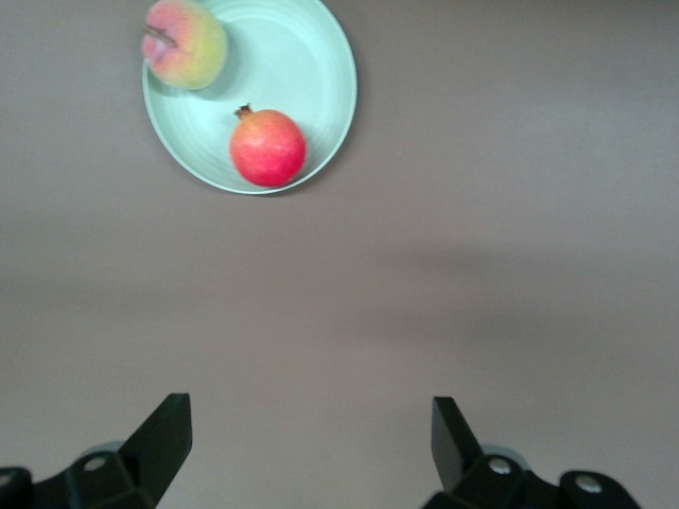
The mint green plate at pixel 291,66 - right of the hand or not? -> No.
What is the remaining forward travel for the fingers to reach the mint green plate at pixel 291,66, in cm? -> Estimated 32.3cm.
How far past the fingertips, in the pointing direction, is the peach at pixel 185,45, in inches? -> It's 9.9in.
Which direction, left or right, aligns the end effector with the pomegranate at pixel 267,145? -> Left for the pomegranate at pixel 267,145.
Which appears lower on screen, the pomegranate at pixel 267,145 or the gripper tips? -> The gripper tips are lower in the photo.
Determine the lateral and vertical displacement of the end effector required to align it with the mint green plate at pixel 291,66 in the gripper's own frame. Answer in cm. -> The gripper should go 4.3cm left and 23.6cm up.
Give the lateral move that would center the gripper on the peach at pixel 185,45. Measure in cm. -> 13.6cm left, more or less.
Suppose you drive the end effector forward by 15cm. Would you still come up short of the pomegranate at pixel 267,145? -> Yes.
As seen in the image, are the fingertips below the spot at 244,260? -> Yes.
